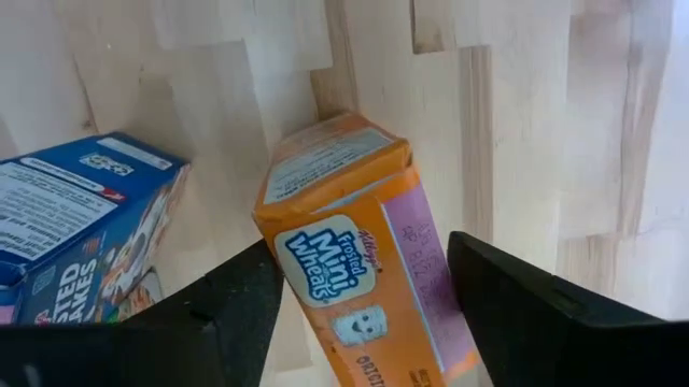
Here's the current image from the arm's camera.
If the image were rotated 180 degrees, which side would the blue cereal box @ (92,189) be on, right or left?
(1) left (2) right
(2) right

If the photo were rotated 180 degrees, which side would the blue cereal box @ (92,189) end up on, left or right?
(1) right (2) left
(1) right

